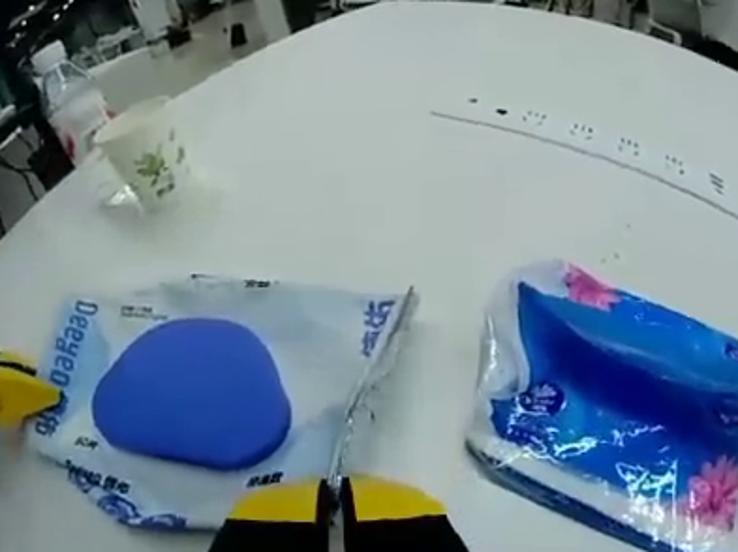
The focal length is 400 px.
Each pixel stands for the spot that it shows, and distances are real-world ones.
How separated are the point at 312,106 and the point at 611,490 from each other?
0.398 metres

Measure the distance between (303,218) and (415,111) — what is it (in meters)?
0.162

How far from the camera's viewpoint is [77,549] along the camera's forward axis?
11.7cm

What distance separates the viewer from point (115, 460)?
0.144 m

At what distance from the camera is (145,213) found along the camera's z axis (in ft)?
0.993

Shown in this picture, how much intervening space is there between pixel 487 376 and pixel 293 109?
0.344 meters

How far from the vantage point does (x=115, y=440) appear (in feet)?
0.483

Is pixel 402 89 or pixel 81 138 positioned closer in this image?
pixel 81 138

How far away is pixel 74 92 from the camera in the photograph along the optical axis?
0.251 meters

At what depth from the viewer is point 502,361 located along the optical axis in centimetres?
14.1

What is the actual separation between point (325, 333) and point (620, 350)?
122 millimetres

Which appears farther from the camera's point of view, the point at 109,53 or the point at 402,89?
the point at 109,53

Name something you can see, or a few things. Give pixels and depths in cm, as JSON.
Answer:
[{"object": "white bench", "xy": [515, 186], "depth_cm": 24.1}, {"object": "wipes pack", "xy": [205, 402], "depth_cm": 15.3}, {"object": "paper cup", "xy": [149, 153], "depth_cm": 25.7}, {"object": "tissue pack", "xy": [637, 412], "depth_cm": 11.8}]

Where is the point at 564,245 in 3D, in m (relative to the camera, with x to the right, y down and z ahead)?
(0.109, -0.019, 0.202)

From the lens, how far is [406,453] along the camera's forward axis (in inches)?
5.58

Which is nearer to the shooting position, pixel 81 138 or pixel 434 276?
pixel 434 276

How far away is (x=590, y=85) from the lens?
1.147ft

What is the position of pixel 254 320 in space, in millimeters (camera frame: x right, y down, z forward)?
(-54, 21, 182)
